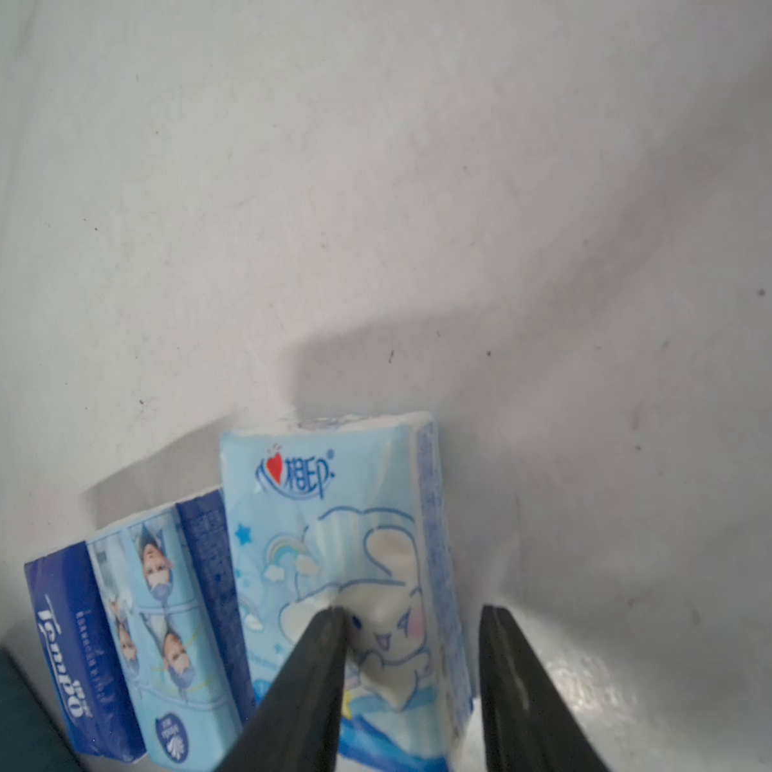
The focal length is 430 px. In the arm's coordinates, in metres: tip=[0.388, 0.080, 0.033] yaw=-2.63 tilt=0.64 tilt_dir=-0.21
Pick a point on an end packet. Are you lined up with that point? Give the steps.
End packet: at (340, 535)
Where the gripper would land if it went straight down: (413, 632)
Gap right in the image: about -0.009 m
Gap up in the image: about 0.022 m
Image right, in the arm's axes = (cos(yaw), sin(yaw)) = (cos(-2.63), sin(-2.63)) = (-0.872, -0.490)
Image up, in the arm's axes = (-sin(yaw), cos(yaw)) = (0.490, -0.872)
Move = gap right * image right + gap up * image up = -0.009 * (-0.872, -0.490) + 0.022 * (0.490, -0.872) = (0.019, -0.015) m
New position = tip + move = (0.388, 0.080) + (0.019, -0.015) = (0.407, 0.065) m
Distance to move = sqrt(0.019^2 + (-0.015)^2) = 0.024 m
Lined up (within 0.02 m)? 0.024 >= 0.02, so no
